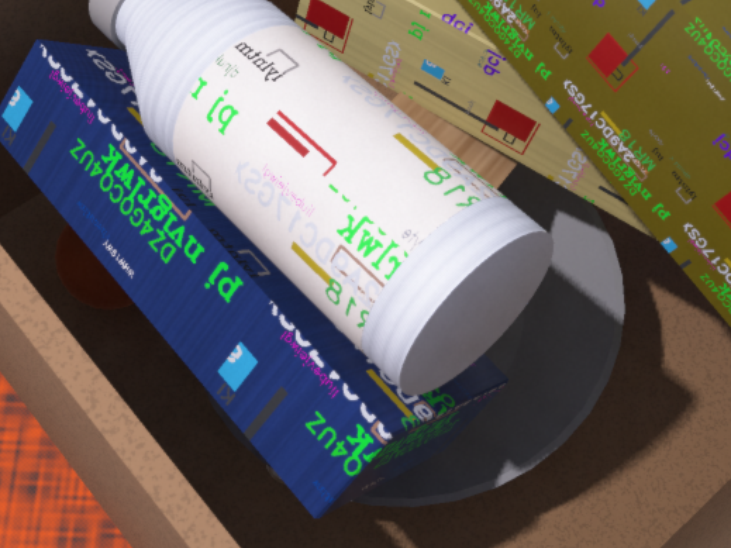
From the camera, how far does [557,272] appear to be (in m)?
0.425

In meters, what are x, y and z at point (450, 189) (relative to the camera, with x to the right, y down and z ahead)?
(0.022, -0.022, 0.278)

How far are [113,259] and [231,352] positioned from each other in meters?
0.054

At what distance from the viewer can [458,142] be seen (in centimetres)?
37.9

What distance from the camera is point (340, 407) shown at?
30.4cm

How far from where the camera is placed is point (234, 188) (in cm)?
30.0

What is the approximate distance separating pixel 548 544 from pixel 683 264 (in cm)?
15.2

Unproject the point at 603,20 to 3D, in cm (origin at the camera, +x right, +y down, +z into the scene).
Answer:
(6.4, -6.8, 28.7)

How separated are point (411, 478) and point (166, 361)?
117mm

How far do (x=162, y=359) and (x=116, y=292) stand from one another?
0.037 m

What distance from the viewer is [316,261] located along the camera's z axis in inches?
11.23

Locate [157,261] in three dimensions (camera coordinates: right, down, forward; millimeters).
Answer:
(-66, -4, 332)

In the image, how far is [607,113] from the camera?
0.303 m

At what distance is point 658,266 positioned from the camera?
479 mm

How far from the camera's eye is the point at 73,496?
40.9 cm

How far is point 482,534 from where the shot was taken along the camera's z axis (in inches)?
16.35
